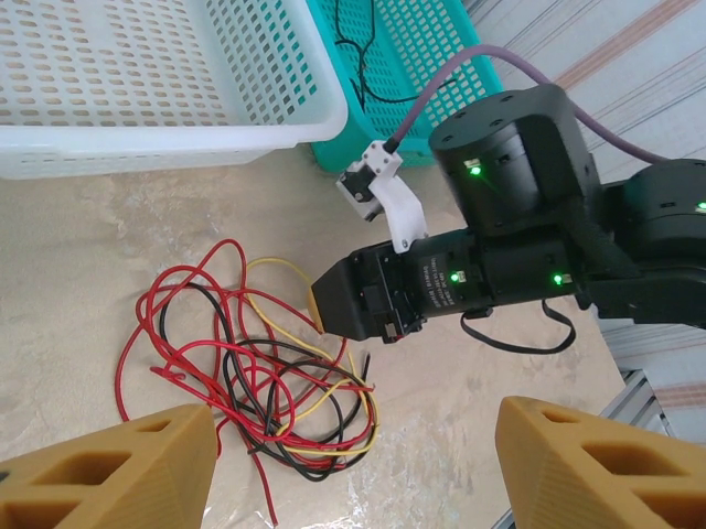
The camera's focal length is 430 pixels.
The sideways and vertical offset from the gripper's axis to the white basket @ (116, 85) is 18.9 cm left and 4.9 cm up.
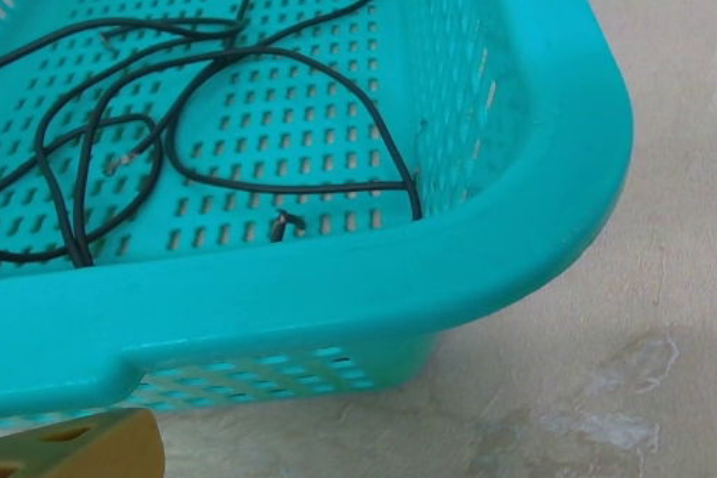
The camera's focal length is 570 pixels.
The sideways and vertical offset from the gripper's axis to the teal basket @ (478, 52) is 0.7 cm right and 5.4 cm up.
